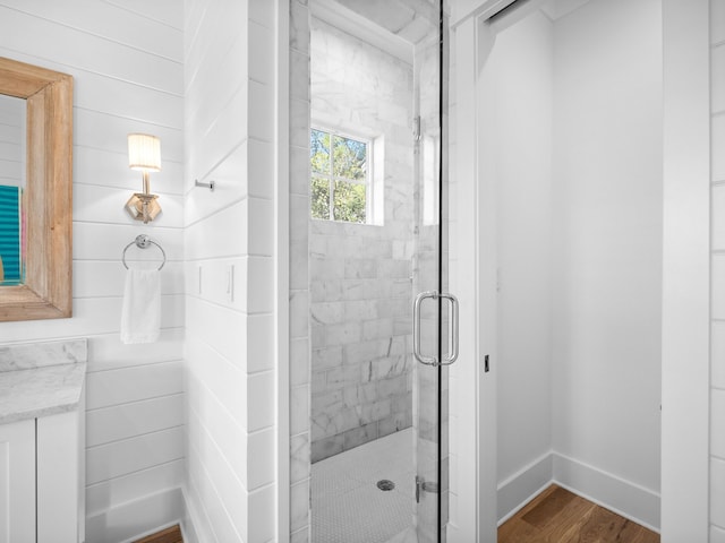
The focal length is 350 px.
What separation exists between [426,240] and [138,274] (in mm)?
1234

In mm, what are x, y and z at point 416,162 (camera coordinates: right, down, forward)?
(146, -298, 966)

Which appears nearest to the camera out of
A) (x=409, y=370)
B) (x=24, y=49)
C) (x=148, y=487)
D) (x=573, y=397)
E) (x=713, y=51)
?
(x=713, y=51)

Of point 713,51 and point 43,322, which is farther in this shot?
point 43,322

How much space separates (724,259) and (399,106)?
2.02m

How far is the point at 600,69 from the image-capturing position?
1.91 metres

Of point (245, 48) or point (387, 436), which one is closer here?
point (245, 48)

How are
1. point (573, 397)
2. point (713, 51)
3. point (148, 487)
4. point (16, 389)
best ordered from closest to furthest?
point (713, 51) < point (16, 389) < point (148, 487) < point (573, 397)

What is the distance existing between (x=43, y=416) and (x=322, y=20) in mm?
2326

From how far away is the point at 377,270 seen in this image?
2496 millimetres

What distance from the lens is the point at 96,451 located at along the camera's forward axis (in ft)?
4.89

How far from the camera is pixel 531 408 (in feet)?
6.40

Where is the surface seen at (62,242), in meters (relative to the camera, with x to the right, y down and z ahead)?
(-1.18, -0.11, 1.40)

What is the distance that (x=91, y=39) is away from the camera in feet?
4.82

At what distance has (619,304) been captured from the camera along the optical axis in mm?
1857

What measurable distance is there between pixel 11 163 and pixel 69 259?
0.41 meters

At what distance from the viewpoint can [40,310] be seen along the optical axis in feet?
4.51

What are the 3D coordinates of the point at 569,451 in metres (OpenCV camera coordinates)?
(1.18, 1.03, 2.03)

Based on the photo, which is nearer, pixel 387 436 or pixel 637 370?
pixel 637 370

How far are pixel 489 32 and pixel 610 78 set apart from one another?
3.16 ft

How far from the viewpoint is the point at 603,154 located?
1.90 metres

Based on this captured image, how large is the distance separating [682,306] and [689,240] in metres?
0.16

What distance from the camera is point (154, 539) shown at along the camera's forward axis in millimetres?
1564
